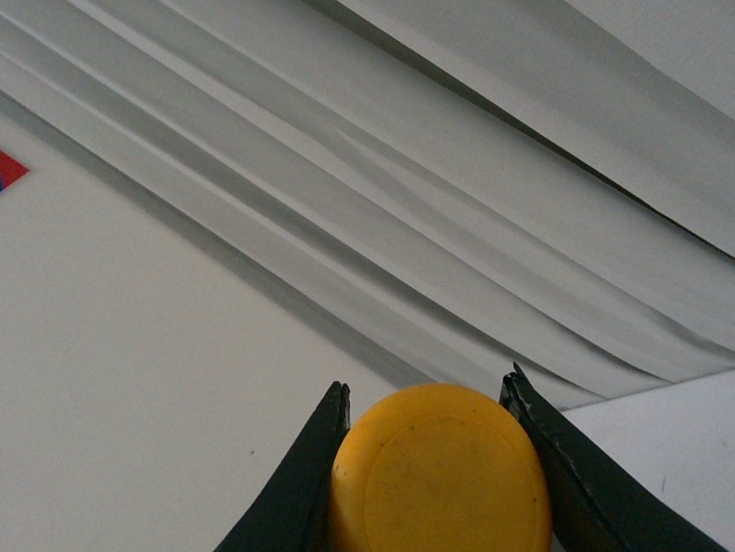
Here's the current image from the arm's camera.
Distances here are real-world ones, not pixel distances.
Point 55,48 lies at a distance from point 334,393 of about 0.793 m.
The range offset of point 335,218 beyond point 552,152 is 0.235 m.
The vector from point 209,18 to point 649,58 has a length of 0.371 m.
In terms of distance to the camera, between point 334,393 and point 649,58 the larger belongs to point 649,58.
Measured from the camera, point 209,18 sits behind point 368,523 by 0.368 m.
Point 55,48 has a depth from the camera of 0.660 m.
